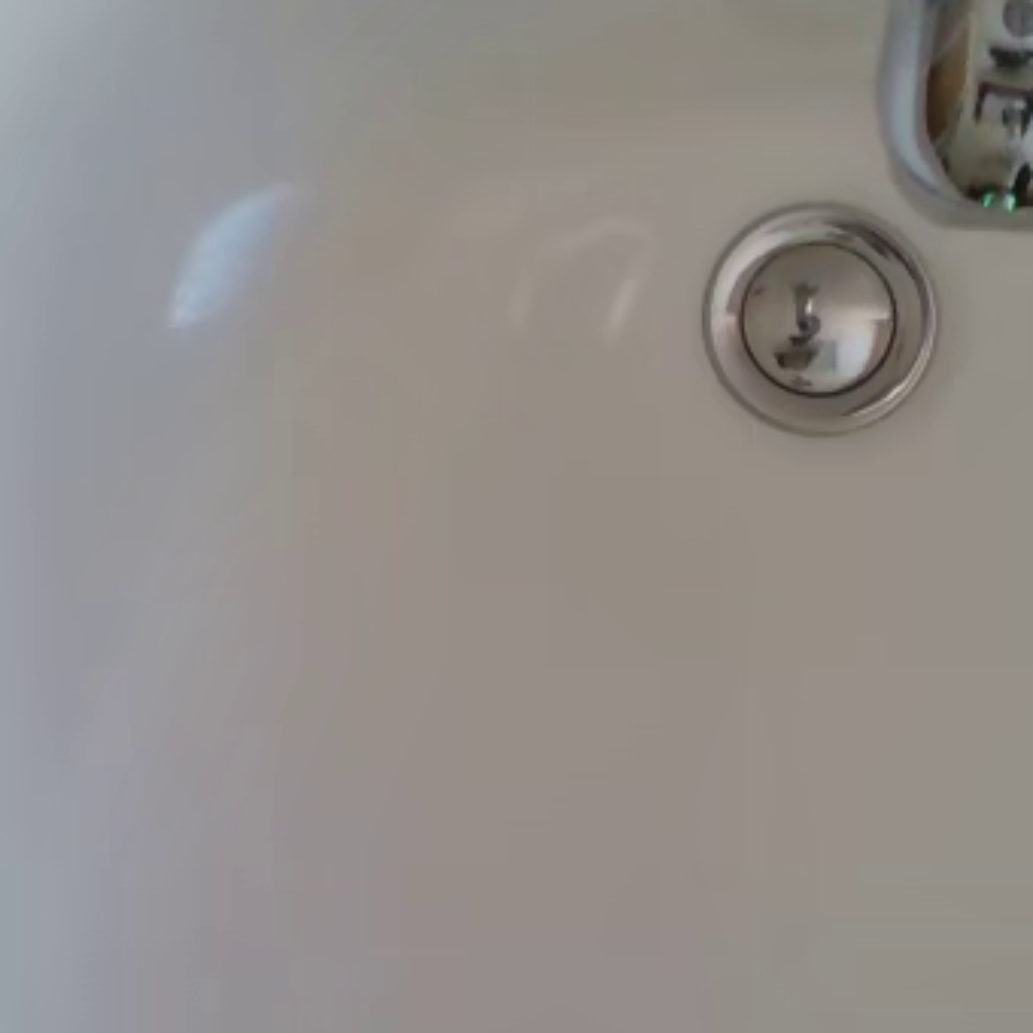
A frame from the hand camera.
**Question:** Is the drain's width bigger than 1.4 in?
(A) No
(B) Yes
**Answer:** B

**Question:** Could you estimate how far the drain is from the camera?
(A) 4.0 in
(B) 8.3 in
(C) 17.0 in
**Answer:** C

